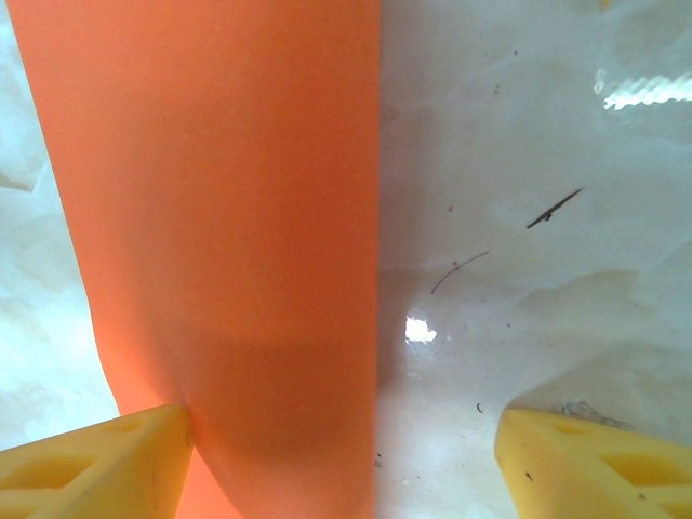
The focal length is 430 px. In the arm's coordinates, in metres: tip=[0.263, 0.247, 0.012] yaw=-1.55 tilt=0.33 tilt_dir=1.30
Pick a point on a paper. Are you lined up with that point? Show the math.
Paper: pixel (216, 216)
Spot straight below the gripper: (354, 414)
Offset right in the image ≈ -0.029 m
Offset up in the image ≈ 0.045 m
Image right, in the arm's axes = (cos(yaw), sin(yaw)) = (cos(-1.55), sin(-1.55)) = (0.021, -1.000)
Image up, in the arm's axes = (-sin(yaw), cos(yaw)) = (1.000, 0.021)
Move = offset right * image right + offset up * image up = -0.029 * (0.021, -1.000) + 0.045 * (1.000, 0.021) = (0.044, 0.030) m
Target = tip + move = (0.263, 0.247) + (0.044, 0.030) = (0.307, 0.277) m
Distance to move = sqrt(0.044^2 + 0.030^2) = 0.053 m
Lined up (within 0.02 m)? 0.053 >= 0.02, so no
